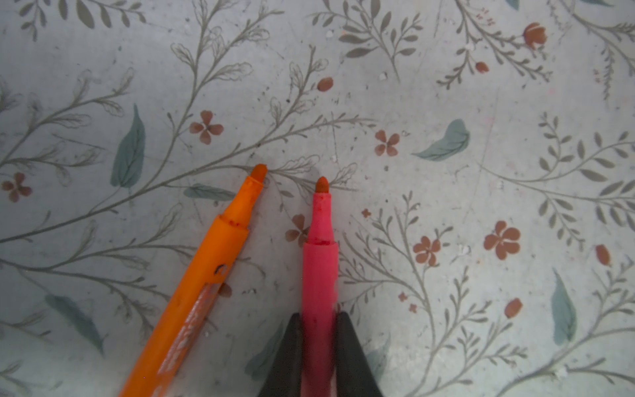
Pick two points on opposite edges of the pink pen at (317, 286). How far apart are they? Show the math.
True span ≈ 1.4 cm
Edge pixels: (302, 286), (336, 287)
Span in pixels = √((336 − 302)² + (287 − 286)²) = 34 px
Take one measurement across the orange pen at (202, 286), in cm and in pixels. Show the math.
True span ≈ 1.5 cm
Edge pixels: (183, 276), (217, 294)
Span in pixels = √((217 − 183)² + (294 − 276)²) = 38 px
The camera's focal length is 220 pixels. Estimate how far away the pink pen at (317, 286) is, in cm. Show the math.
Depth = focal length × true span ÷ span in pixels = 220 × 1.4 ÷ 34 = 9.1 cm
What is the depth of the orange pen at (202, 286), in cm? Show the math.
Depth = focal length × true span ÷ span in pixels = 220 × 1.5 ÷ 38 = 8.7 cm
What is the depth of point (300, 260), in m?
0.10
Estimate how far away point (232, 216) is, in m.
0.09
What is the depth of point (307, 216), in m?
0.10
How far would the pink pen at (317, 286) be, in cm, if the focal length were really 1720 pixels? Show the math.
Depth = focal length × true span ÷ span in pixels = 1720 × 1.4 ÷ 34 = 70.8 cm
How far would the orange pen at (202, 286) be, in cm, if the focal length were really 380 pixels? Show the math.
Depth = focal length × true span ÷ span in pixels = 380 × 1.5 ÷ 38 = 15.0 cm
